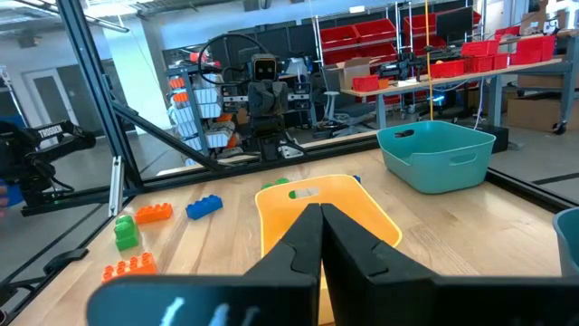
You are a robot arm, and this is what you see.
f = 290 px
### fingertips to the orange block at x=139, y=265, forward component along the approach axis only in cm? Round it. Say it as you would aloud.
twenty-two centimetres

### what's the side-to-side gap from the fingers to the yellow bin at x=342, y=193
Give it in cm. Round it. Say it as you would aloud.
right six centimetres

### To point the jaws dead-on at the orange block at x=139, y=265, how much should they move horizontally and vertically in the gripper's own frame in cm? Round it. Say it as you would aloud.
left twenty-one centimetres / down twenty-one centimetres

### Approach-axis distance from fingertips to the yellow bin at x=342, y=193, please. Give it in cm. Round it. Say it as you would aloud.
twenty-eight centimetres

